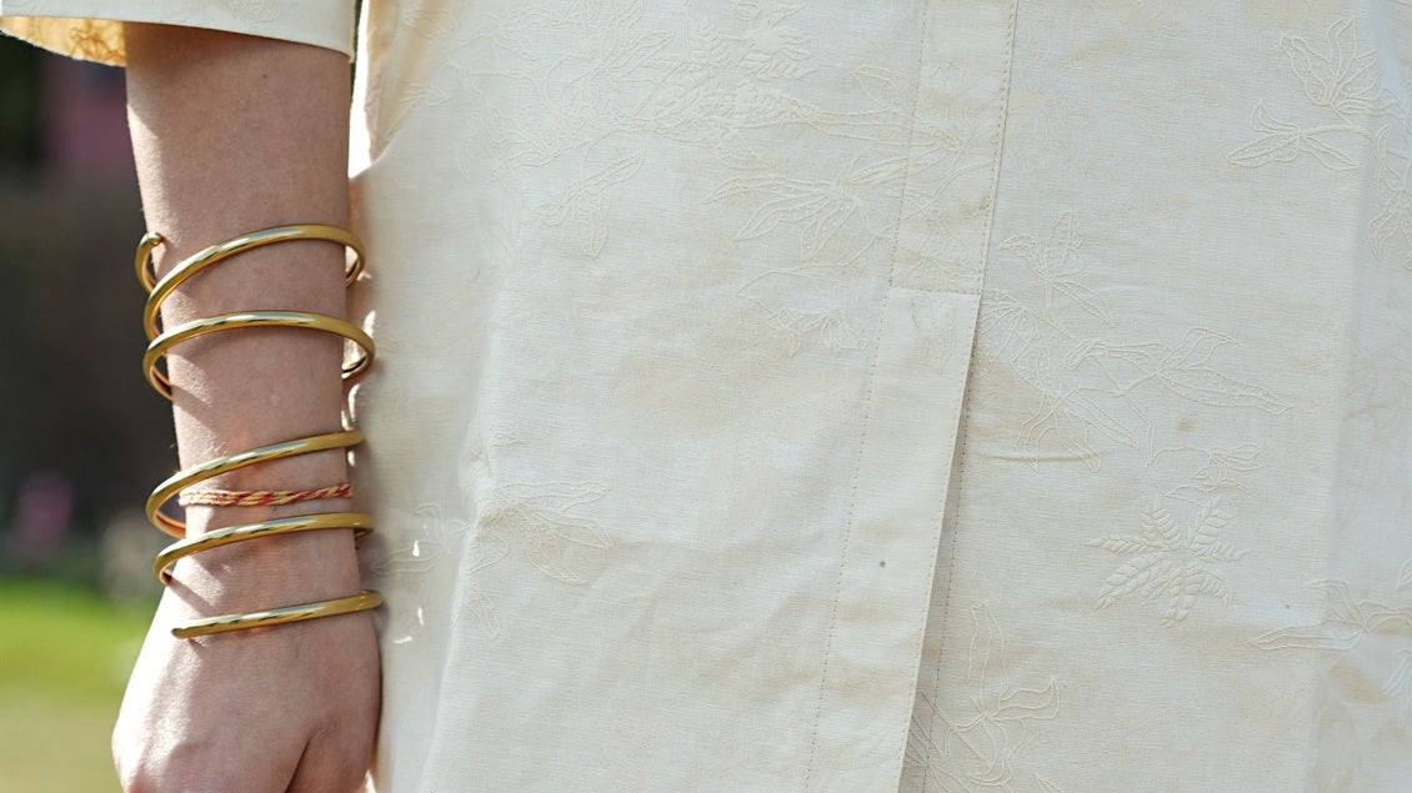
1. I need the actual distance from the surface at (1247,385) to the gold bangle at (253,324), not the on-screen one.
The distance is about 29.8 centimeters.
2. I need the actual distance from the surface at (276,546) to the surface at (544,405), not the on-screen one.
The distance is about 9.0 centimeters.
3. Is the gold bangle at (253,324) nearer than 300 centimeters to the camera or not? Answer yes or no.
Yes.
4. distance camera the surface at (1247,385)
Roughly 111.7 centimeters from the viewpoint.
